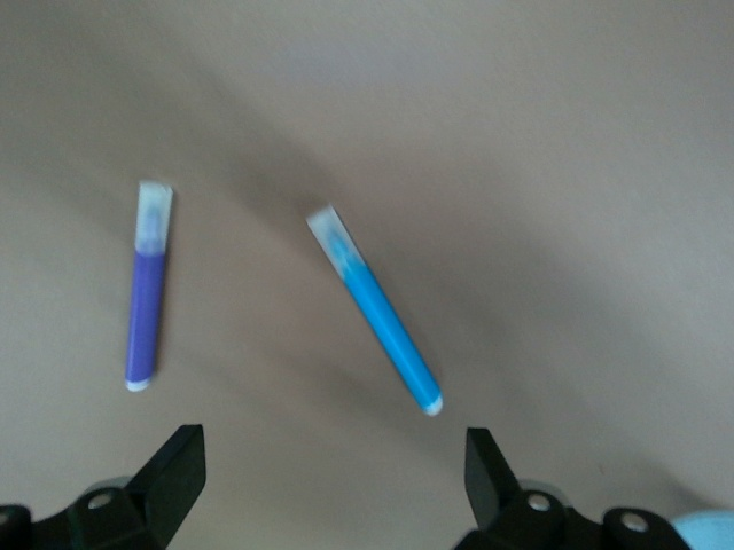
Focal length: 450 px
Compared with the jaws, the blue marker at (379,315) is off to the right.
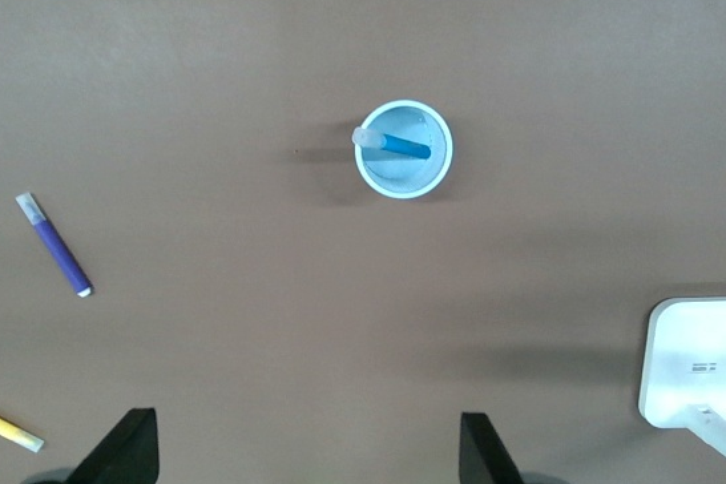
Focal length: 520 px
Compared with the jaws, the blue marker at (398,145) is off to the right.
